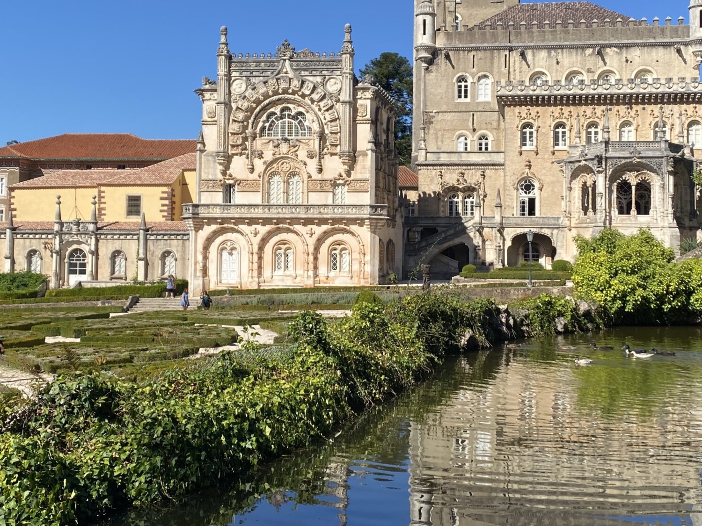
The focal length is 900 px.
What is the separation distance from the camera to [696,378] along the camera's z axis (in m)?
24.1

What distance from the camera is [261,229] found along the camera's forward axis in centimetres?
4977

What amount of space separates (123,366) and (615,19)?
50406 millimetres

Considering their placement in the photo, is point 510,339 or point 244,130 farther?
point 244,130

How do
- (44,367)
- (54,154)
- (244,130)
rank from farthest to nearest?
1. (54,154)
2. (244,130)
3. (44,367)

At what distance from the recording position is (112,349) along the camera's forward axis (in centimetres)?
2657

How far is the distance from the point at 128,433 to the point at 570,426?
9.34 m

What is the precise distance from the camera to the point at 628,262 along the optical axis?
118 ft

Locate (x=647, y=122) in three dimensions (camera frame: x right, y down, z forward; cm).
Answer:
(1950, -920, 5810)

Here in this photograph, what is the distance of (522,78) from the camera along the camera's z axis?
62.5 metres

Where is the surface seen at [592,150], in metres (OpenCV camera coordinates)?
(14.37, -6.71, 52.94)

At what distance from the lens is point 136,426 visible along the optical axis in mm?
13804

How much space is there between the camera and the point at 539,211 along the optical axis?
5881cm

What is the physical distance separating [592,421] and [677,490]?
16.2ft

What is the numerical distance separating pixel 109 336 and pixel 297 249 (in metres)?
21.0

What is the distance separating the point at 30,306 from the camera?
138 feet

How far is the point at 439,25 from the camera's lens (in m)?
67.1

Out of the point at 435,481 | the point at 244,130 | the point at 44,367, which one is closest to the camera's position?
the point at 435,481

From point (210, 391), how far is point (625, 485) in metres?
7.33

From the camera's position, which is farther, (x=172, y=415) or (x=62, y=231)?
(x=62, y=231)

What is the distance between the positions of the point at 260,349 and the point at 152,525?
968 cm

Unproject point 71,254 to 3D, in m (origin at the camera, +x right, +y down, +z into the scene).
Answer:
(-16.62, -0.55, 54.80)
